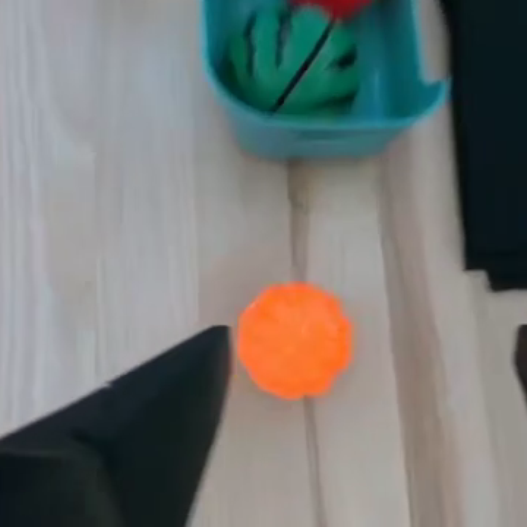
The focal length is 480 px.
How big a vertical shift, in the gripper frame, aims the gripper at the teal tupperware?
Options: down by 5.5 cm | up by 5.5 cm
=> up by 5.5 cm
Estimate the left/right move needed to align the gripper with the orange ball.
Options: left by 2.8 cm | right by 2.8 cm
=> left by 2.8 cm
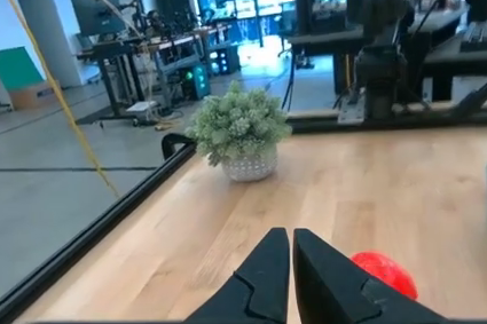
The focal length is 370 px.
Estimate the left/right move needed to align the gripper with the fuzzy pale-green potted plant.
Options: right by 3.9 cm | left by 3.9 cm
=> left by 3.9 cm
